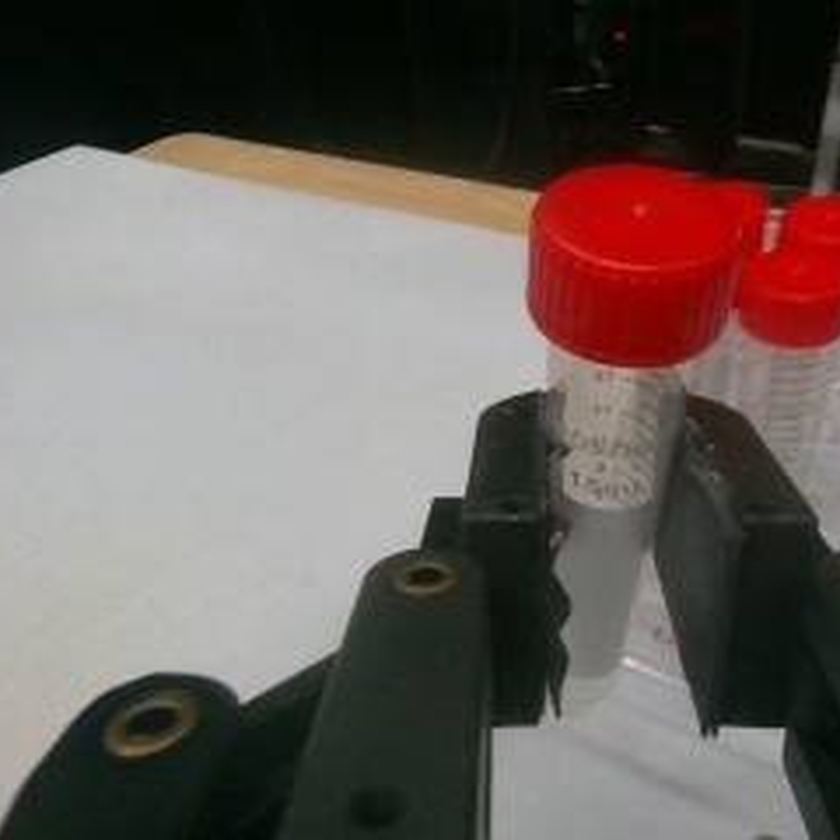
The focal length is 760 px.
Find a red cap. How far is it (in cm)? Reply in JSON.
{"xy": [631, 239], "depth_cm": 5.9}
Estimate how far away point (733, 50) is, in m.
1.507
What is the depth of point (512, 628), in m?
0.076
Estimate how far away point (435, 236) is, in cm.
44.4
